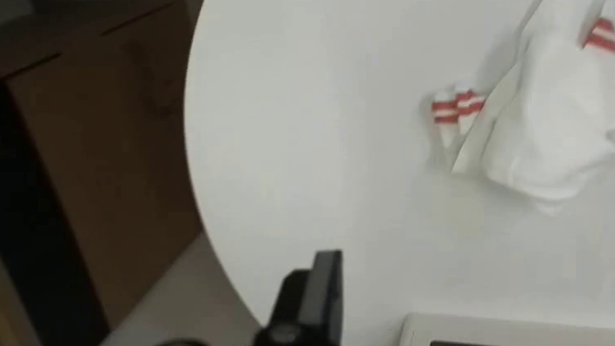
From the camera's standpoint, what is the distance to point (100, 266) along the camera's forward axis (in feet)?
4.217

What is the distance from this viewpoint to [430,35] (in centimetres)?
61.0

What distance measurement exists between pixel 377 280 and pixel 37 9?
139.8 centimetres

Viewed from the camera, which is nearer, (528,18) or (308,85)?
(528,18)

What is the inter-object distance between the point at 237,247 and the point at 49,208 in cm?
49.2

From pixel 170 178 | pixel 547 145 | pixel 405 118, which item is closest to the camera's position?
pixel 547 145

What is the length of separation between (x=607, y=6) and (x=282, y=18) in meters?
0.327

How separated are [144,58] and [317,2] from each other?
0.945 m

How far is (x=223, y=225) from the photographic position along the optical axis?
826mm

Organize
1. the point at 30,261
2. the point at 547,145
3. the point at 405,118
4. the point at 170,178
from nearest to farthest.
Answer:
the point at 547,145
the point at 405,118
the point at 30,261
the point at 170,178

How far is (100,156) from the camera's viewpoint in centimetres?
130.7

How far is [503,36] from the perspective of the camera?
582 millimetres

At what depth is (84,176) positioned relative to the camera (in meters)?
1.253

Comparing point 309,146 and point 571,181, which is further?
point 309,146

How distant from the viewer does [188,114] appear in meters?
0.767

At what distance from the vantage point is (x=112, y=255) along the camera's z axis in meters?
1.320

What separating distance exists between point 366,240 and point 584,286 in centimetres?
26.6

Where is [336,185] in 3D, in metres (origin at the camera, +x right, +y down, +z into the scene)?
(0.035, 0.016, 0.732)

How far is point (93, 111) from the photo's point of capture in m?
1.298

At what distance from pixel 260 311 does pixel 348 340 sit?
13.3cm

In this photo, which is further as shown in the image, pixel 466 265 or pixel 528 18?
pixel 466 265

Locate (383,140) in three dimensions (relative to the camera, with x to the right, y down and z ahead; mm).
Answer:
(86, -37, 682)

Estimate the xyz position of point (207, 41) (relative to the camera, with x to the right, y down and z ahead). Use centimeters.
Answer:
(-10.9, -14.7, 71.1)
